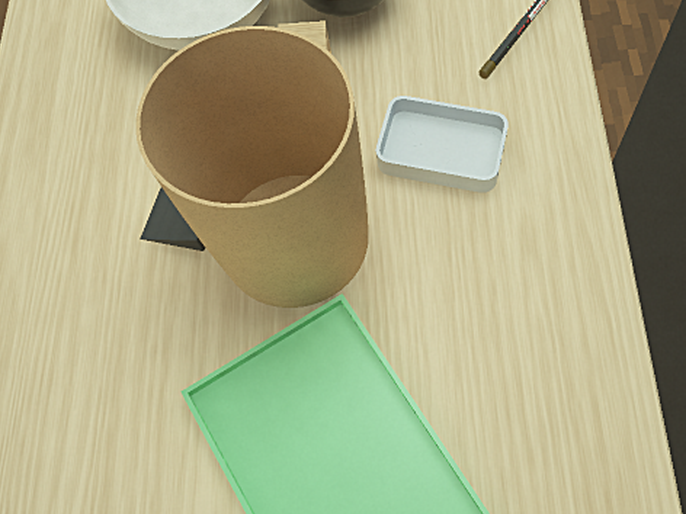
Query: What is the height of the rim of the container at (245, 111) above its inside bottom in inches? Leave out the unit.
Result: 6.2
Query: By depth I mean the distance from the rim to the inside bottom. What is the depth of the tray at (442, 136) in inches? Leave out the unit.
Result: 0.7
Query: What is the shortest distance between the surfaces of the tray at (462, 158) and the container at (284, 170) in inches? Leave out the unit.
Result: 1.2
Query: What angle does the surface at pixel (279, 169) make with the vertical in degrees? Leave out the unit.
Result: 4
